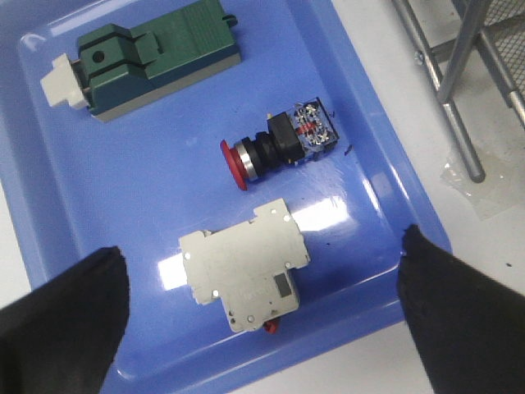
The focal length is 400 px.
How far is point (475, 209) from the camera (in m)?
0.278
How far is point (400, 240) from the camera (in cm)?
27.2
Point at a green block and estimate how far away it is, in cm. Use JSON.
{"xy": [157, 53], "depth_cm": 28.6}
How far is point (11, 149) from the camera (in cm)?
29.3
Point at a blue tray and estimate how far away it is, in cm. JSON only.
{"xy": [49, 206], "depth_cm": 29.7}
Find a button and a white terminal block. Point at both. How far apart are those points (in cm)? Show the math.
Button: at (279, 148), depth: about 26.6 cm
White terminal block: at (247, 275), depth: about 24.9 cm
Gap across the image: about 8.3 cm
Depth gap = 26.6 - 24.9 = 1.7 cm
Distance = sqrt(gap across the image^2 + depth gap^2) = sqrt(8.3^2 + 1.7^2) = 8.5 cm
